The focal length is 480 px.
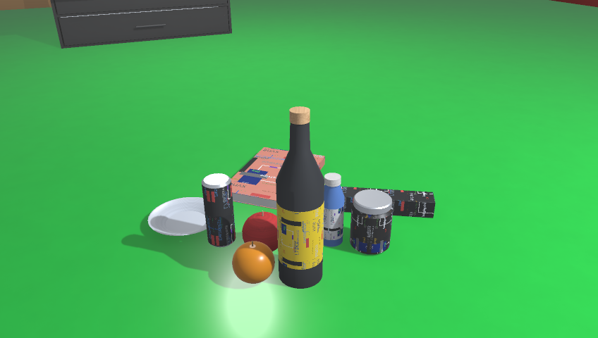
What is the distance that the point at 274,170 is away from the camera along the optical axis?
44.80 inches

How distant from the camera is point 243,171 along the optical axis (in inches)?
44.58

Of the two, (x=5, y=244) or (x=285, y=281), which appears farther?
(x=5, y=244)

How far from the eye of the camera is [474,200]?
1.050 m

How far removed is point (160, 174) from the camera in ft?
3.843

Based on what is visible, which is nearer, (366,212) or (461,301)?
(461,301)

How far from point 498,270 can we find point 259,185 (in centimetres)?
51.6

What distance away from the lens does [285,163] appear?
72.3 centimetres

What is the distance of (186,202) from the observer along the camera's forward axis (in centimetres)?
102.2

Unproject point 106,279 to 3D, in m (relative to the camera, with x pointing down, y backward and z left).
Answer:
(0.190, -0.821, 0.330)

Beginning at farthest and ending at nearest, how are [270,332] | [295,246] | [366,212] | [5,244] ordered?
[5,244] → [366,212] → [295,246] → [270,332]

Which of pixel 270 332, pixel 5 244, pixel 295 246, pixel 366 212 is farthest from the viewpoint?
pixel 5 244

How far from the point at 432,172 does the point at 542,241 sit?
318 millimetres

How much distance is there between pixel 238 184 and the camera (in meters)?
1.076

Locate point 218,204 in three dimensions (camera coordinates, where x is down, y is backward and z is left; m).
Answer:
(0.064, -0.855, 0.144)

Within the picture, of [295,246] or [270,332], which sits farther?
[295,246]

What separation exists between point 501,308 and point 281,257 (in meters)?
0.359

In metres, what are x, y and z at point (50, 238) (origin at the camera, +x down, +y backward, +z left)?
(0.135, -0.931, 0.484)

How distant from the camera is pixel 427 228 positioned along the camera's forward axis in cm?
95.3

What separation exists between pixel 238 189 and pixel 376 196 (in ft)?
1.097

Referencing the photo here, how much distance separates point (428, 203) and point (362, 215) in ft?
0.655

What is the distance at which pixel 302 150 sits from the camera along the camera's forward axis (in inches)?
27.85

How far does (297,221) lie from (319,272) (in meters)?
0.120
